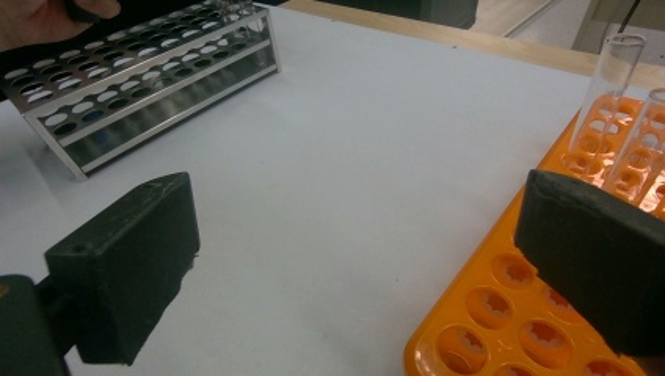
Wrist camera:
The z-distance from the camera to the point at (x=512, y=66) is 37.1 cm.
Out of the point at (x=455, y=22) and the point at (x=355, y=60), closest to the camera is the point at (x=355, y=60).
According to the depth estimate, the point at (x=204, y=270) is 22.6 cm from the camera.
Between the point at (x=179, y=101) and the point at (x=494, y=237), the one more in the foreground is the point at (x=494, y=237).
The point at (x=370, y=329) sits 18.7 cm from the camera.
